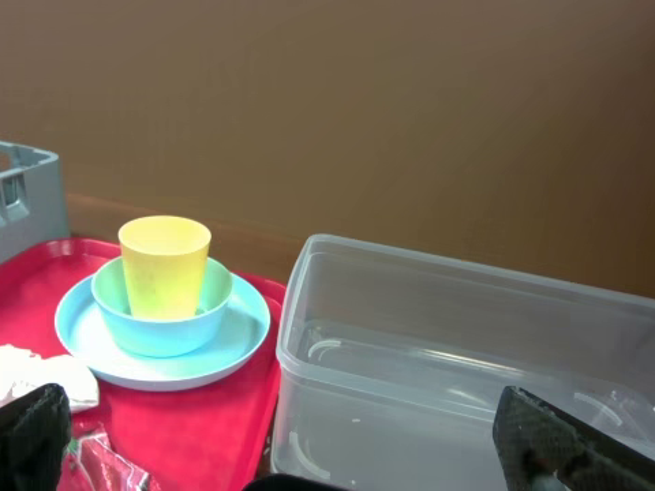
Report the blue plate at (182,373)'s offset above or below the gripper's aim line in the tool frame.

16.2 cm down.

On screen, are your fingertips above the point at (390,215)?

No.

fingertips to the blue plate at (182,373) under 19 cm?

No.

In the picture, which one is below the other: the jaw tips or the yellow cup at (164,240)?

The jaw tips.

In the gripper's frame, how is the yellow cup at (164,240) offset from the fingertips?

10.1 cm to the left, 8.1 cm down, 26.9 cm forward.

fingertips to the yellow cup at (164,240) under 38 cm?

Yes.

